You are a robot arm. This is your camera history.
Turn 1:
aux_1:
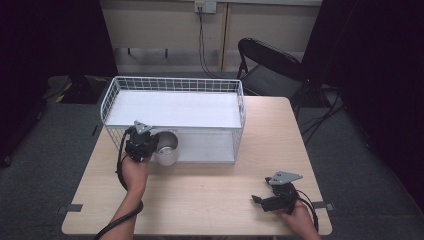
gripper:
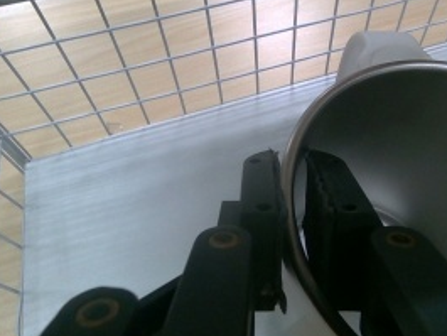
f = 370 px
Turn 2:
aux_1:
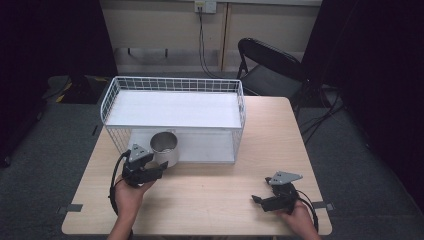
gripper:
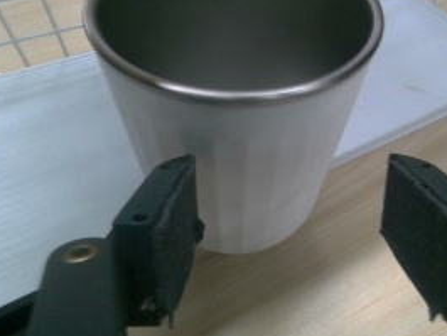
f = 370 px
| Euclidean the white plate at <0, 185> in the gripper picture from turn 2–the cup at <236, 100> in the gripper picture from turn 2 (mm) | 156 |
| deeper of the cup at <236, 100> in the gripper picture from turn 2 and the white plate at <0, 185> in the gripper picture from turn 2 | white plate |
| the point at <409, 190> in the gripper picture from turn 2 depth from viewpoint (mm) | 85 |
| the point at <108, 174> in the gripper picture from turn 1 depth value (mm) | 220 |
